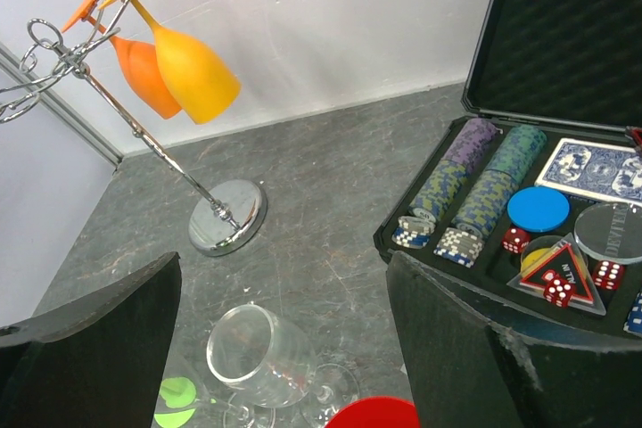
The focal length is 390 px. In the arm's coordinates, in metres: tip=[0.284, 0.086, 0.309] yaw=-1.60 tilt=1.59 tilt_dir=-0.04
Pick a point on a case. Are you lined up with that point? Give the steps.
Case: at (566, 76)
Spot straight below the gripper: (429, 422)
Error right in the picture ≈ 0.227 m
Error up in the picture ≈ 0.291 m
Picture right, in the arm's axes = (cos(yaw), sin(yaw)) = (cos(-1.60), sin(-1.60)) = (-0.029, -1.000)
Picture up, in the arm's axes = (-sin(yaw), cos(yaw)) = (1.000, -0.029)
Move = error right × picture right + error up × picture up = 0.227 × (-0.029, -1.000) + 0.291 × (1.000, -0.029) = (0.284, -0.235) m
New position = tip + move = (0.284, 0.086) + (0.284, -0.235) = (0.568, -0.149) m
Length of the move = √(0.284² + (-0.235)²) = 0.369 m
Lined up (within 0.02 m)? 0.369 ≥ 0.02, so no
